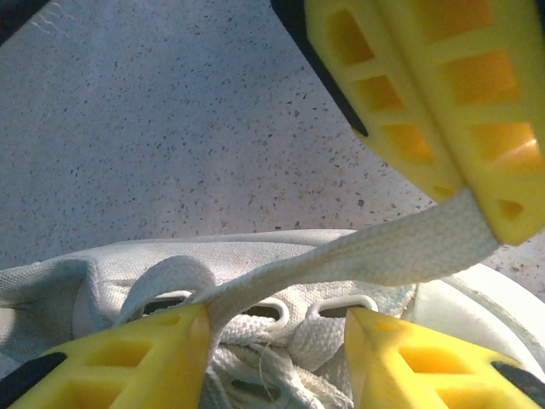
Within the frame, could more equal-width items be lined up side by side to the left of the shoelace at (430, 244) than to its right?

Yes

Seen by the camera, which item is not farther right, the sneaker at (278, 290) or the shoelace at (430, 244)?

The sneaker

